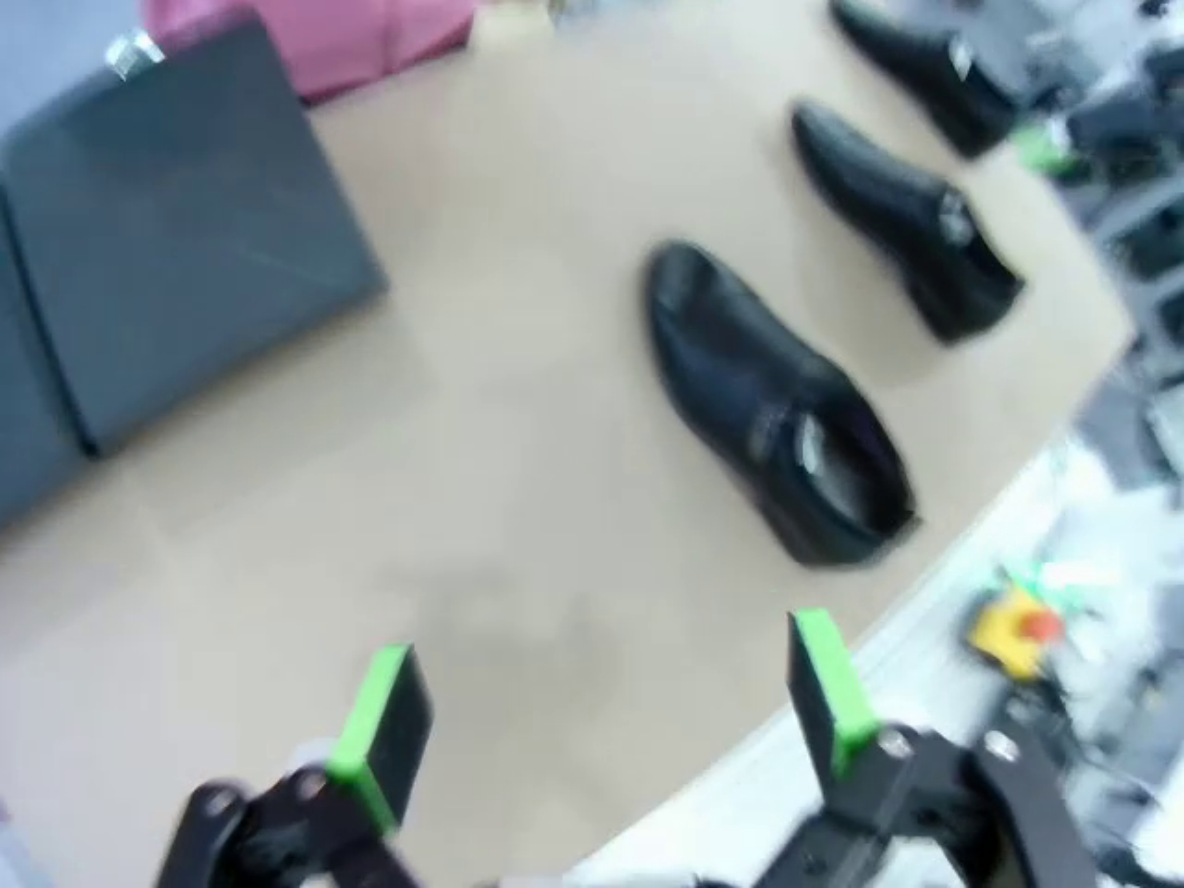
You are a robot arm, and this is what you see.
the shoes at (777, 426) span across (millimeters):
94
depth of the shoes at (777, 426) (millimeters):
405
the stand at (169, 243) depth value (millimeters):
343
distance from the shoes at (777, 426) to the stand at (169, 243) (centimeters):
39.7
